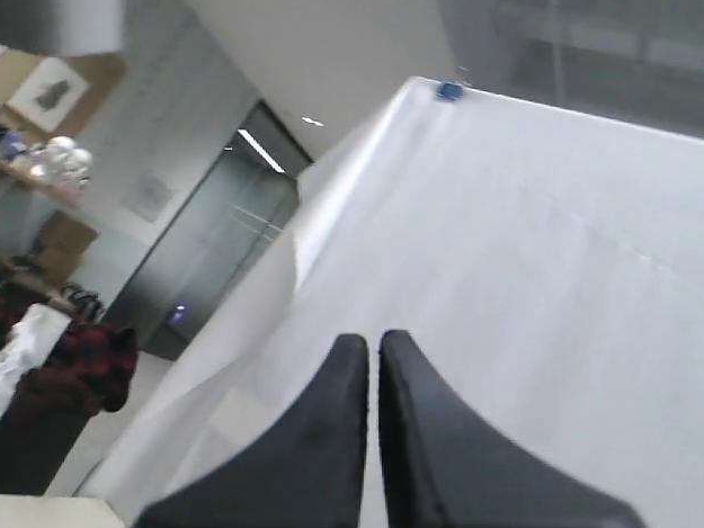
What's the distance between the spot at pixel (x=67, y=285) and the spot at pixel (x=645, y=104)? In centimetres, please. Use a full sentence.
The vector from the spot at pixel (x=67, y=285) to the spot at pixel (x=645, y=104) has a length of 456.2 cm.
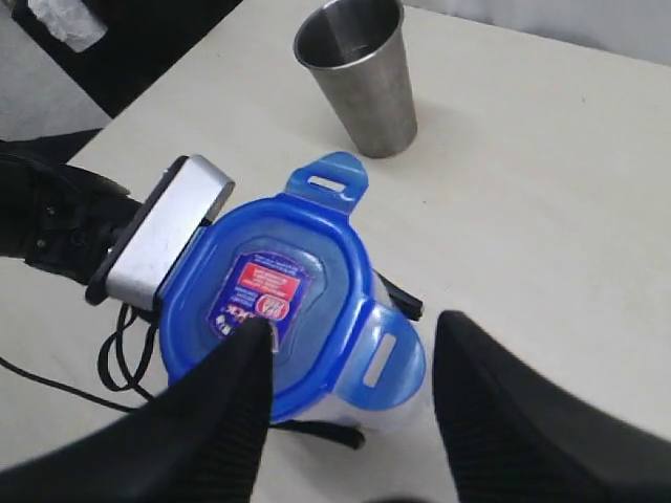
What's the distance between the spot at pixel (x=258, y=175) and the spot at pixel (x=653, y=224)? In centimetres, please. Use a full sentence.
The vector from the spot at pixel (x=258, y=175) to the spot at pixel (x=653, y=224) has a length of 35.3 cm.
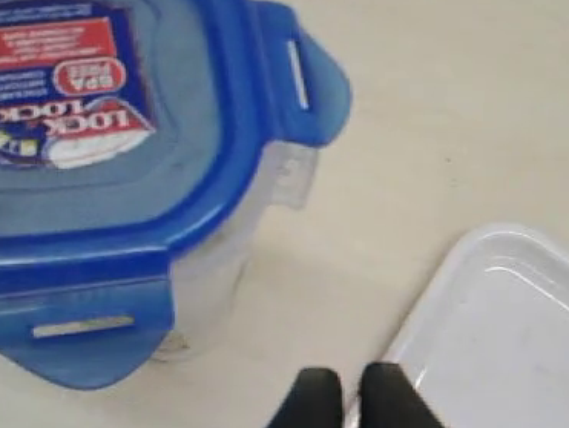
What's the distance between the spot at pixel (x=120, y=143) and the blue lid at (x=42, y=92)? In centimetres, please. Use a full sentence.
The vector from the spot at pixel (x=120, y=143) to the blue lid at (x=42, y=92) has a length of 1.7 cm.
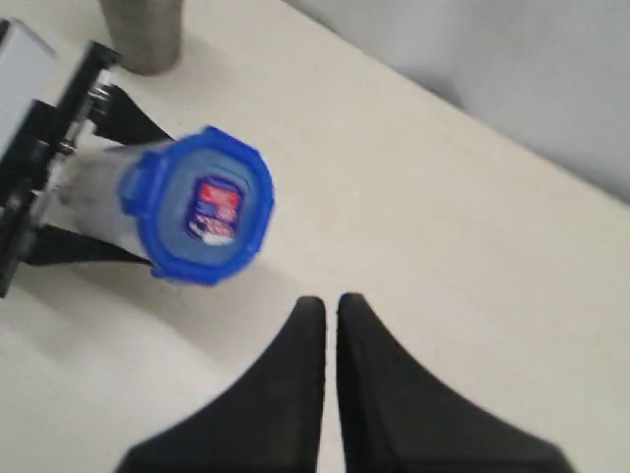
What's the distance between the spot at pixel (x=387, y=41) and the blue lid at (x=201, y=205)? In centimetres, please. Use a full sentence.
The vector from the spot at pixel (x=387, y=41) to the blue lid at (x=201, y=205) has a length of 39.4 cm.
